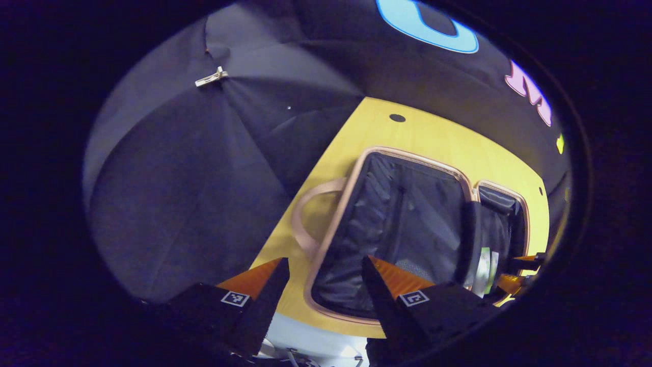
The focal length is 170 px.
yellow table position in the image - column 423, row 134
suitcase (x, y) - column 351, row 183
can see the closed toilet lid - No
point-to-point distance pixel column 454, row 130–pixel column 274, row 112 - 668 millimeters
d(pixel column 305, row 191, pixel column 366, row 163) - 134 millimeters
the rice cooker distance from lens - No rice cooker in view
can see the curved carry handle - Yes
